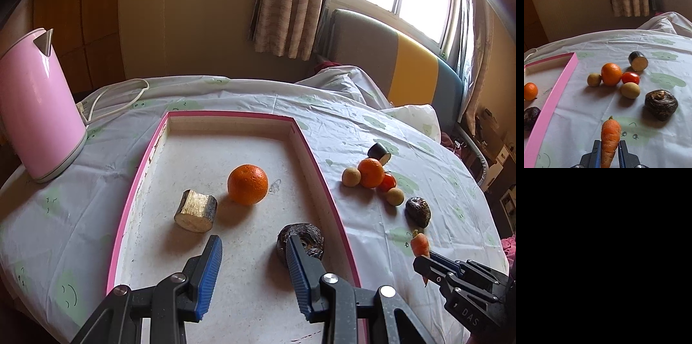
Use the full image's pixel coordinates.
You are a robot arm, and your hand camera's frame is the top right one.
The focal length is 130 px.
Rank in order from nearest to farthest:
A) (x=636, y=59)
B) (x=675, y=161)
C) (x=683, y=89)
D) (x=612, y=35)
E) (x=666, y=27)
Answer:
(x=675, y=161)
(x=683, y=89)
(x=636, y=59)
(x=612, y=35)
(x=666, y=27)

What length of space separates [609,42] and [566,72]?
19.0cm

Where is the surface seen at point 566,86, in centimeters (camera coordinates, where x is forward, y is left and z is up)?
(25.2, 8.5, -0.4)

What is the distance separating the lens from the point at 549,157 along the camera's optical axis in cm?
13.5

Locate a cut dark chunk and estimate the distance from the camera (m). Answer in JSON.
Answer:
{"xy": [638, 61], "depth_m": 0.236}

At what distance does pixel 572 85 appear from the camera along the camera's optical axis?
0.824ft

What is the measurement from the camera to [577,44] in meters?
0.418

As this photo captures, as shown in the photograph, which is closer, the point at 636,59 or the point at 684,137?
the point at 684,137

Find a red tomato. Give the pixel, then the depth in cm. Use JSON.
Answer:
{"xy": [630, 78], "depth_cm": 20.5}

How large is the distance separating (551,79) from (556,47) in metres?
0.225

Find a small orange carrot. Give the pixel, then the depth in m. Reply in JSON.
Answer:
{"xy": [610, 139], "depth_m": 0.109}

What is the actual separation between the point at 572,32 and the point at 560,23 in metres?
0.224

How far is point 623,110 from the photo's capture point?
7.08 inches

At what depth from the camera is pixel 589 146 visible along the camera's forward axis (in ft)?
0.469

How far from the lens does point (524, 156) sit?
0.111 m

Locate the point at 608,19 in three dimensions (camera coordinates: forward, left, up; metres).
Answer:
(1.205, -0.001, 0.684)

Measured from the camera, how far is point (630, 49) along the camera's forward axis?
1.083 ft

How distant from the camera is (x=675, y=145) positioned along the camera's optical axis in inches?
4.78

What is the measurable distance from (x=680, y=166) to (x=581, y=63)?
0.302 meters
